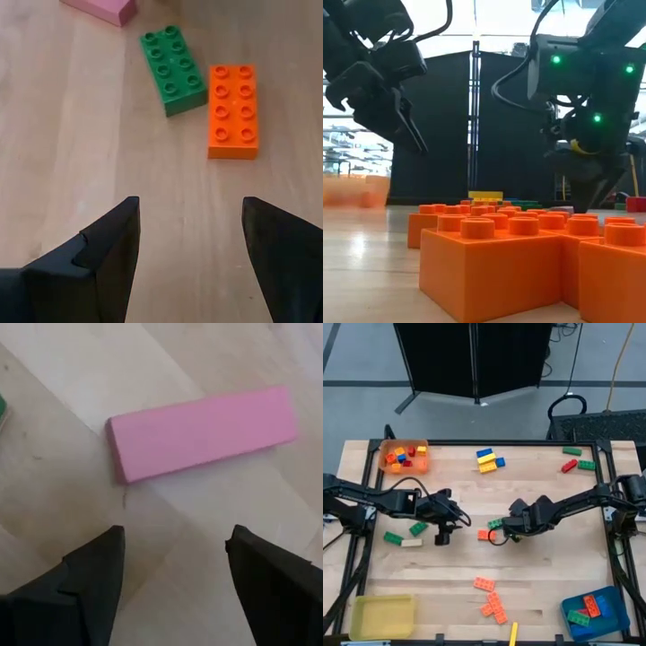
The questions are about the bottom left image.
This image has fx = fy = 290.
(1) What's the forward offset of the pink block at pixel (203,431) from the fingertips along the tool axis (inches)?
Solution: 0.5 in
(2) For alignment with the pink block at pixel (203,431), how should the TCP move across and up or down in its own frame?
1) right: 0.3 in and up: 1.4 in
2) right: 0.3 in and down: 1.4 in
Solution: 1)
